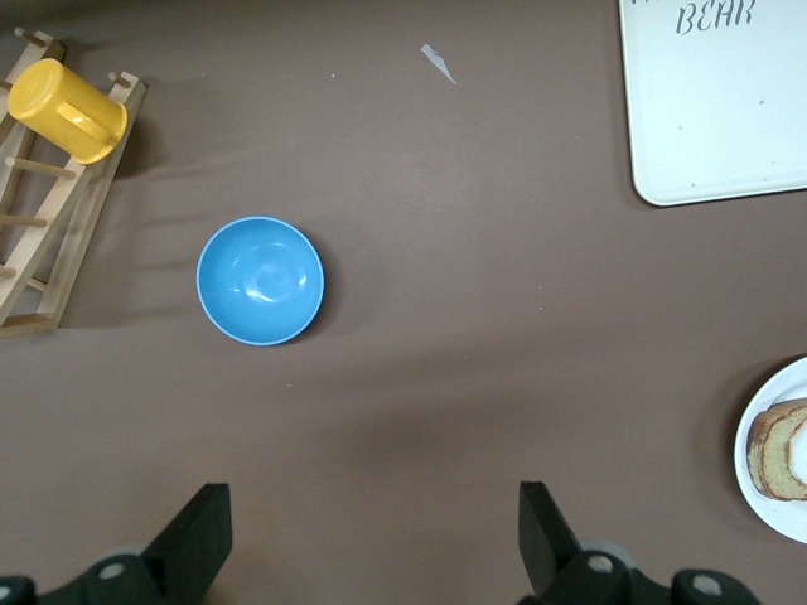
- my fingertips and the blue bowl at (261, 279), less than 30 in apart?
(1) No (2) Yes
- 2
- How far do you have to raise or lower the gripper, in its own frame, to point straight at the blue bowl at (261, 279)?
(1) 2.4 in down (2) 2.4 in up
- 2
